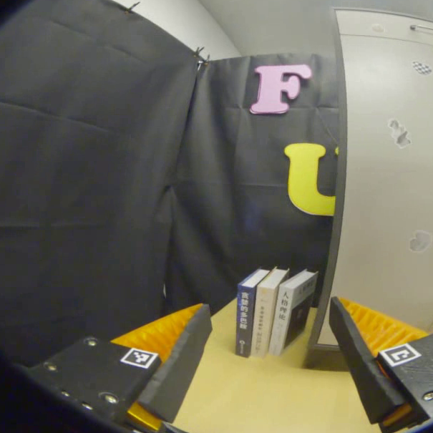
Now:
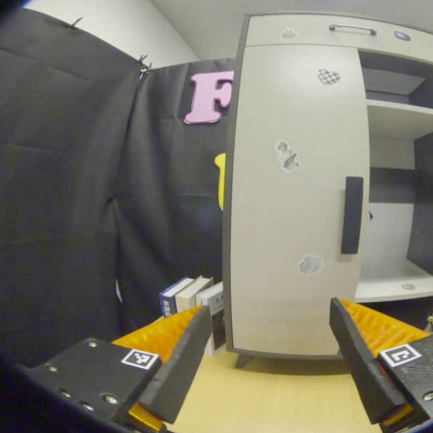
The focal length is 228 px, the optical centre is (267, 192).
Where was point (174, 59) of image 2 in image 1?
[229, 54]
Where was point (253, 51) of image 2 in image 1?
[350, 40]
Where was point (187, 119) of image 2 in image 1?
[253, 109]
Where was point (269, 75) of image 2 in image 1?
[370, 61]
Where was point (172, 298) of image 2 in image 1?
[254, 289]
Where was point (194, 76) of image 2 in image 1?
[258, 69]
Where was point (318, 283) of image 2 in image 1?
[428, 262]
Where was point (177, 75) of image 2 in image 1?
[239, 67]
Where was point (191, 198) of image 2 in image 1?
[258, 188]
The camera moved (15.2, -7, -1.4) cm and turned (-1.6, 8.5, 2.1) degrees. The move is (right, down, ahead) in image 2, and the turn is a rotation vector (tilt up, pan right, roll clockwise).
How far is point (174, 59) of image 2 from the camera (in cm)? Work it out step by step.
Match in image 1: (229, 54)
Lens distortion: too large to triangulate
Estimated depth ≈ 170.1 cm
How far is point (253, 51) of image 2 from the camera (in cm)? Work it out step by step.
Match in image 1: (350, 40)
Lens distortion: too large to triangulate
Estimated depth ≈ 43.1 cm
